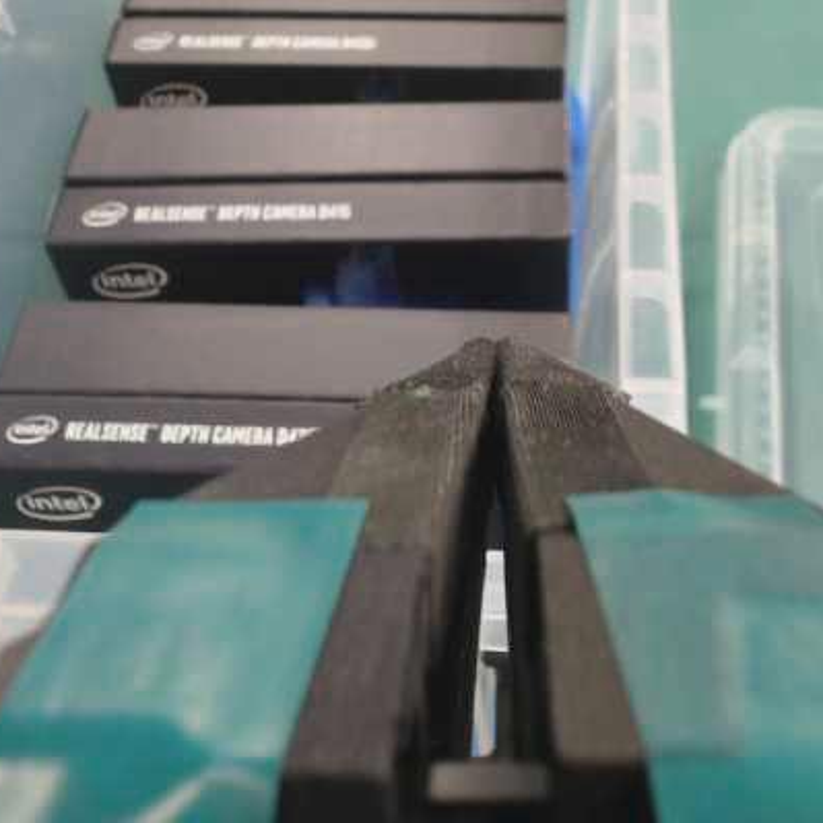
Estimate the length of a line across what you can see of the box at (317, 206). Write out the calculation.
True size ≈ 14.2 cm
Endpoints: (56, 206), (568, 206)
Apparent size = 568 − 56 = 512 px
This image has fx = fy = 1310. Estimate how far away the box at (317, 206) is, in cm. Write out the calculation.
Distance from the camera = focal length × true size / apparent size = 1310 × 14.2 / 512 = 36.3 cm
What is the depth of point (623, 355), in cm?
27.8
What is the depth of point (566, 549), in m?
0.09
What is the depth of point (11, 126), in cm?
36.1
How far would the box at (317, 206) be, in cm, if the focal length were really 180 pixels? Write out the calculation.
Distance from the camera = focal length × true size / apparent size = 180 × 14.2 / 512 = 5.0 cm
